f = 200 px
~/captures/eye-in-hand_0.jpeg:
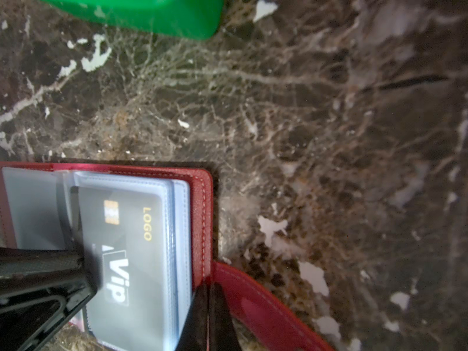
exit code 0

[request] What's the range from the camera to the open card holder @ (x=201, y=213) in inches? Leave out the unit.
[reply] 3.5
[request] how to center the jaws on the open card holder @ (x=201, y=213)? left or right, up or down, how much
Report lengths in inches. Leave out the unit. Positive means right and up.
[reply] (+0.0, +1.4)
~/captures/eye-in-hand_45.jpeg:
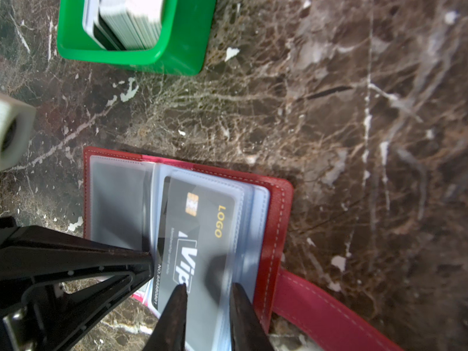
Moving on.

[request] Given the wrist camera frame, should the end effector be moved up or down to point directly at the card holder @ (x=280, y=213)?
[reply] up
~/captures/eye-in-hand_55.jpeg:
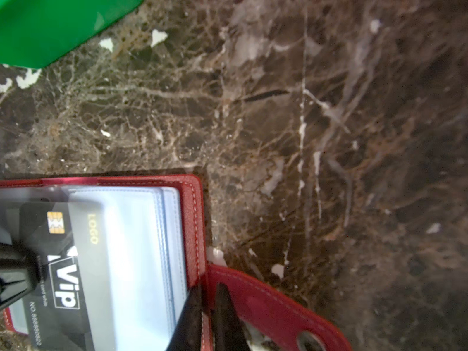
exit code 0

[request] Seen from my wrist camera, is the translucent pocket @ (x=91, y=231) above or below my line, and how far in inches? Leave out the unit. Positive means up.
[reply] +0.9
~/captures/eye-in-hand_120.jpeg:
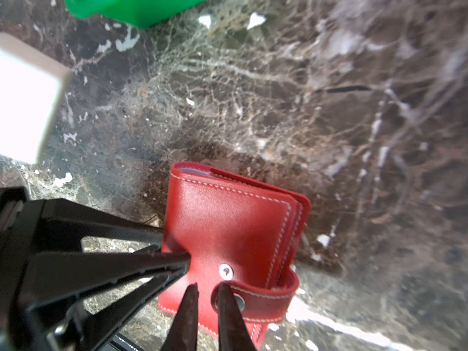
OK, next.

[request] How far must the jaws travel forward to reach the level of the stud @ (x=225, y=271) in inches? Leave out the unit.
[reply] 0.8
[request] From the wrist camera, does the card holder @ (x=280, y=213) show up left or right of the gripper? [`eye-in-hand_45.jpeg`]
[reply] right
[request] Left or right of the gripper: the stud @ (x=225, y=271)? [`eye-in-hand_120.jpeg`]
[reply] right
